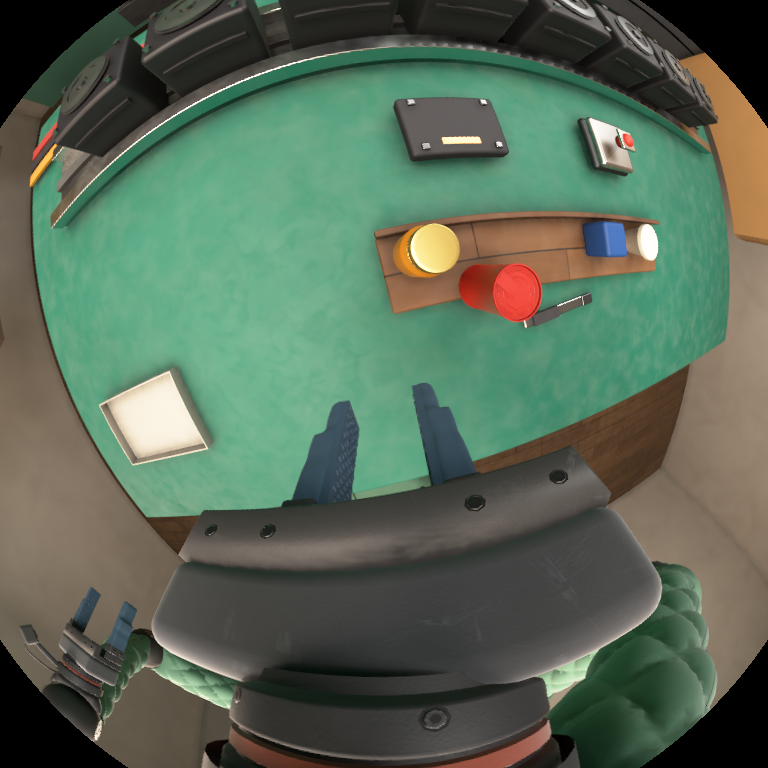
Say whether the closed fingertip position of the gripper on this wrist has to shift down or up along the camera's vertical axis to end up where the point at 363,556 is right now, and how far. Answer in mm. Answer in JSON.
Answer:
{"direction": "down", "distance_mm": 22}

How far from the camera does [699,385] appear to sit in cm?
130.8

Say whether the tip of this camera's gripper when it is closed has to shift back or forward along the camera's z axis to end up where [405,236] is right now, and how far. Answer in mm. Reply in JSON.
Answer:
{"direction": "forward", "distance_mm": 88}

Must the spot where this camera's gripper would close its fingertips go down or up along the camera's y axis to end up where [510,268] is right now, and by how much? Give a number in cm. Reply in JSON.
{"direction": "up", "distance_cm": 12.2}

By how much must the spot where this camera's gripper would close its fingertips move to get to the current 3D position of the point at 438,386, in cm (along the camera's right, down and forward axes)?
(7.6, -1.0, 23.0)

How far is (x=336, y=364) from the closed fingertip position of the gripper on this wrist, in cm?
21.6

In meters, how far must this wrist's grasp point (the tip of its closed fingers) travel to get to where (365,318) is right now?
0.209

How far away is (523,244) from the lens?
0.303m

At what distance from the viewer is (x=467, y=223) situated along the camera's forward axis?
0.956 feet

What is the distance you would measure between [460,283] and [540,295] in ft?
0.344

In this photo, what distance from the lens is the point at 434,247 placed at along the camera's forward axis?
0.218 metres

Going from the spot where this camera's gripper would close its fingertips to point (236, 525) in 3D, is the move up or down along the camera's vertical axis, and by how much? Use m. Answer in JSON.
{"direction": "down", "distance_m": 0.026}

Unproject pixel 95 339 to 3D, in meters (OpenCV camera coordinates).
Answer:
(-0.499, -0.077, 0.290)

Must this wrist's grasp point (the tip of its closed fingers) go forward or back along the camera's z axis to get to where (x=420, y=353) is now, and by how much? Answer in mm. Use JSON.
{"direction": "forward", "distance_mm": 209}

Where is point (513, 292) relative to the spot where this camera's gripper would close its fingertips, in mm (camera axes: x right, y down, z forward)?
(123, -100, 84)

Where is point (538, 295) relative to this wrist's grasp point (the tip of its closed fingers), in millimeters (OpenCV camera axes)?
(155, -102, 88)

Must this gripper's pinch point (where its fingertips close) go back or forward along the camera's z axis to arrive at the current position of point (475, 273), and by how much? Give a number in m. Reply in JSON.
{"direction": "forward", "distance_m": 0.126}

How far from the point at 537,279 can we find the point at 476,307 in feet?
0.286

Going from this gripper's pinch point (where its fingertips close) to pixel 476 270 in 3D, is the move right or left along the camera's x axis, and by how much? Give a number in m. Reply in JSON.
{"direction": "right", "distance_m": 0.103}

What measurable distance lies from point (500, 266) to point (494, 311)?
4.6 cm
